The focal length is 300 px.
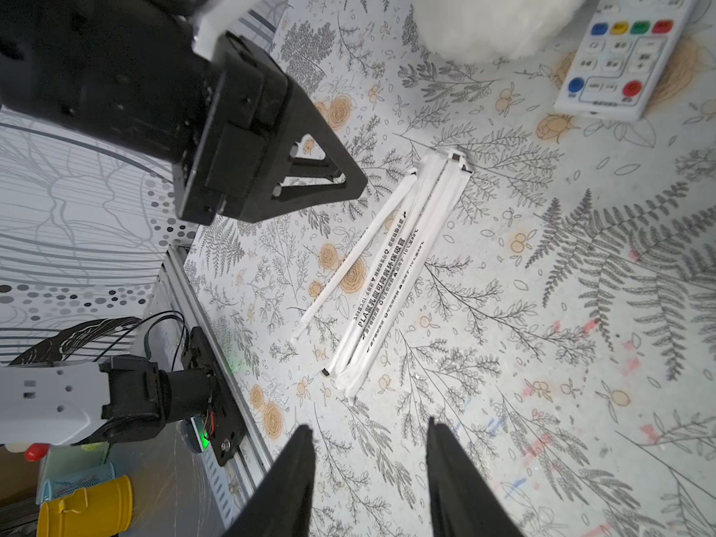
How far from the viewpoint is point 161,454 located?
1.818ft

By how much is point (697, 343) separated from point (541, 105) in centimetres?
17.0

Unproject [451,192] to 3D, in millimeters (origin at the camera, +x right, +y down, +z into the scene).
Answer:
(79, -60, 253)

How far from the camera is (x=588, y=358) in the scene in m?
0.186

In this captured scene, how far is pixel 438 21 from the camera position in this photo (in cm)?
20.7

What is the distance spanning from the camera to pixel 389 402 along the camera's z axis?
27.5 cm

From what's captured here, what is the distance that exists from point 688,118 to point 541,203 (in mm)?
84

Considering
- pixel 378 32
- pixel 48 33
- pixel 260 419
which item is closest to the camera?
pixel 48 33

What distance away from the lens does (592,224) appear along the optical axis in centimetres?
19.1

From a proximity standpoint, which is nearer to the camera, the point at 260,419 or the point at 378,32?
the point at 378,32

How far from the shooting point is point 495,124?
239 millimetres

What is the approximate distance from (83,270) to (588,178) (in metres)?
0.758

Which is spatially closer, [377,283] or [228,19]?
[228,19]

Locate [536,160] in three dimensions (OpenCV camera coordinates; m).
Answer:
(0.132, -0.074, 0.217)

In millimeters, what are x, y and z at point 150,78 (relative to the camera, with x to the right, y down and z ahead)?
(-79, -68, 119)

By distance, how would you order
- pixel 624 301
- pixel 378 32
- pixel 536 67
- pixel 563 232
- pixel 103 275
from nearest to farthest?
pixel 624 301, pixel 563 232, pixel 536 67, pixel 378 32, pixel 103 275

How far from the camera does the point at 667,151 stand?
0.172 metres

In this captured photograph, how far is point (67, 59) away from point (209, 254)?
0.448m

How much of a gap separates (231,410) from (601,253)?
0.439 metres

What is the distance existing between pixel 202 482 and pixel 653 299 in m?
0.566

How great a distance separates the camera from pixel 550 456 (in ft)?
0.635

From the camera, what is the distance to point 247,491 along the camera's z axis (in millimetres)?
387
